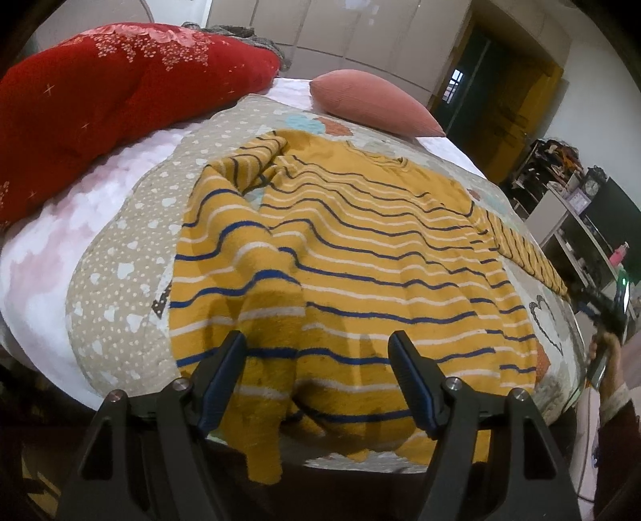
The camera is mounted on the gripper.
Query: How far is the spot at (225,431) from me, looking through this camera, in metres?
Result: 0.108 m
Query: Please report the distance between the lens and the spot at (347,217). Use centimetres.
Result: 26.8 cm
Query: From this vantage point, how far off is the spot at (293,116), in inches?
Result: 18.6 in
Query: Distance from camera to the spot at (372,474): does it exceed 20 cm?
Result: no
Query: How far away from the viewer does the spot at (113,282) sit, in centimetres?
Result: 14.5 cm
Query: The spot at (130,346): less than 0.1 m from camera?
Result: no
